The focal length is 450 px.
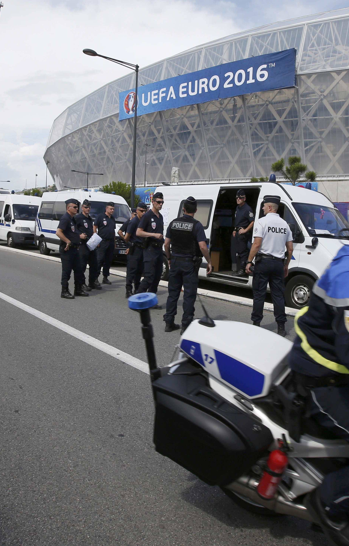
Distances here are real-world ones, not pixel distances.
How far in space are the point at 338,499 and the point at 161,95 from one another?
48.5 m

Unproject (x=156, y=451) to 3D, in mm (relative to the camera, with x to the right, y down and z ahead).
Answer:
(-89, 906, 2258)

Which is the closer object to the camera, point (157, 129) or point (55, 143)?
point (157, 129)

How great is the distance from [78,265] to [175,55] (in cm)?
4632

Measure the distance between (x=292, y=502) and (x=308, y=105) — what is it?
4180 cm

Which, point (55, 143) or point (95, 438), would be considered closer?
point (95, 438)

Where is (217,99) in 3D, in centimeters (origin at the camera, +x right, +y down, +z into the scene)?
(395, -1619, 4162)

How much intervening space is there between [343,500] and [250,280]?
22.7 ft

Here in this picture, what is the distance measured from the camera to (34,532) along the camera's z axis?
227cm

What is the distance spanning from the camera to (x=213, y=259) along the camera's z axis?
10.2 m

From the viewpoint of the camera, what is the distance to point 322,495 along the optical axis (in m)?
1.91

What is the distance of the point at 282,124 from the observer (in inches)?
1614

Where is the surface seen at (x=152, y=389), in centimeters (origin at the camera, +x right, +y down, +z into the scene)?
(-11, 58, 222)

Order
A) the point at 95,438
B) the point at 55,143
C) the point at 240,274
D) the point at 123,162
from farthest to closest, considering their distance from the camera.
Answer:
the point at 55,143 → the point at 123,162 → the point at 240,274 → the point at 95,438

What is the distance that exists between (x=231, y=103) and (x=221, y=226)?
121 ft

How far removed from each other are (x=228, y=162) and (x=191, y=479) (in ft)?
149

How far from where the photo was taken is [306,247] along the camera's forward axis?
7.71 m

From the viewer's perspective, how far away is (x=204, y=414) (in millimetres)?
2027

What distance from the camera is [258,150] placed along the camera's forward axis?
43696 millimetres

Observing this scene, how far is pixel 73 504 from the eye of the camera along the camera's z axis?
8.15 feet

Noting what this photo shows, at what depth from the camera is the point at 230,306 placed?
8.02 meters

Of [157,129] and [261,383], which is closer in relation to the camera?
[261,383]

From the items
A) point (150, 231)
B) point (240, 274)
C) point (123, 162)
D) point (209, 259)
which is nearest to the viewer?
point (209, 259)
